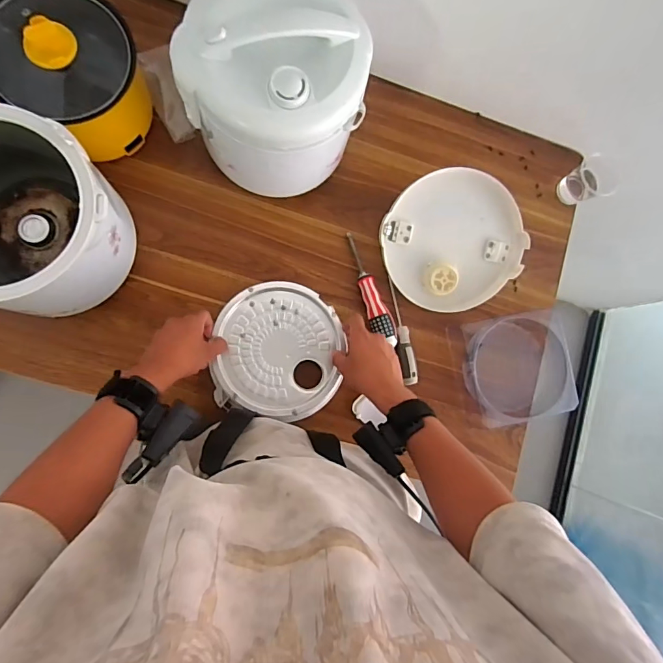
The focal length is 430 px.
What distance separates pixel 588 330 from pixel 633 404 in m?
0.28

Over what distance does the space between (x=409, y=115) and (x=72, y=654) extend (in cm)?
75.8

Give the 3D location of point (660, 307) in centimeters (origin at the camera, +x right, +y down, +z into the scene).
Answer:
(101.0, -7.3, 132.2)

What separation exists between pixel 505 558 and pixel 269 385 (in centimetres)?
35.9

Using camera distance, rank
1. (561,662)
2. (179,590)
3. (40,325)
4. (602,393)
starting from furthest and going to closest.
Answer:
(602,393) → (40,325) → (561,662) → (179,590)

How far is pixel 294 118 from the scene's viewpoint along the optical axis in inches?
18.02

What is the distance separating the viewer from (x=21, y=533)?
0.955 feet

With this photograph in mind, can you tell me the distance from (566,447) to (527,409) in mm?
927

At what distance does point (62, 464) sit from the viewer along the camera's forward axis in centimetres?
35.8

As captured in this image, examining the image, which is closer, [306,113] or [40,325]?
[306,113]

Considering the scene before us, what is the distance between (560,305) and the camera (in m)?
1.51

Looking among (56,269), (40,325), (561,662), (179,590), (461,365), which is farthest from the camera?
(461,365)

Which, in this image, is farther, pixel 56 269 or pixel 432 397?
pixel 432 397

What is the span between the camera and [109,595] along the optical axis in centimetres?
27.4

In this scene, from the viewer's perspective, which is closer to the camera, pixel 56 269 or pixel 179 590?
pixel 179 590

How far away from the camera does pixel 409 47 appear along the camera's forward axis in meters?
0.67

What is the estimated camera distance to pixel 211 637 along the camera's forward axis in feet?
0.69

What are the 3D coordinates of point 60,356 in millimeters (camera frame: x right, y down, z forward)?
(-372, 34, 591)

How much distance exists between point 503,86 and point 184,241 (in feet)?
1.90

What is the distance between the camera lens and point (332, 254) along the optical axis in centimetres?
66.3

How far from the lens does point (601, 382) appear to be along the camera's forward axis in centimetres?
144.0

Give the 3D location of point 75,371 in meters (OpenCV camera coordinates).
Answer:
(-0.357, 0.056, 0.599)

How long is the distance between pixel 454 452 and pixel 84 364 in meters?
0.51
